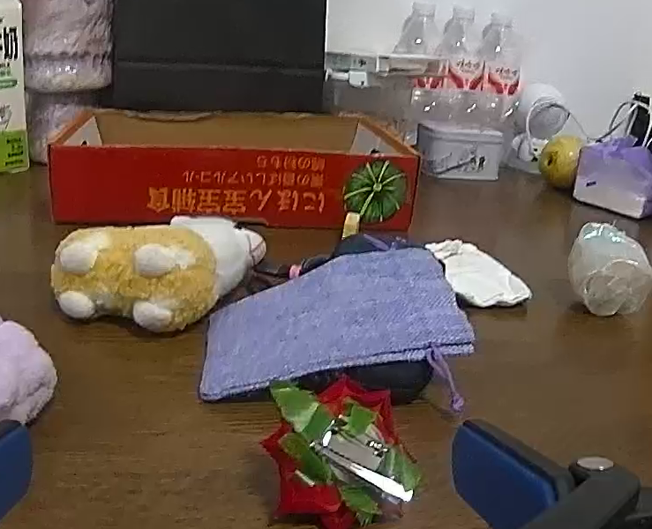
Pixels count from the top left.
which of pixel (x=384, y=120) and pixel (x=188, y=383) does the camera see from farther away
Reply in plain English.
Depth comparison of pixel (x=384, y=120) and pixel (x=188, y=383): the farther is pixel (x=384, y=120).
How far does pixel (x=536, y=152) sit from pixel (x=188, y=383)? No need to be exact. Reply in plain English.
The distance separating pixel (x=188, y=383) and pixel (x=536, y=152) is roughly 75 cm.
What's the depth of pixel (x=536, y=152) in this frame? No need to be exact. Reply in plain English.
Pixel (x=536, y=152) lies at roughly 93 cm from the camera.
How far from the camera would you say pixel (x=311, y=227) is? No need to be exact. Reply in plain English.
Seen from the camera, pixel (x=311, y=227) lies at a depth of 59 cm.
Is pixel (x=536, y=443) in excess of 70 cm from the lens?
No
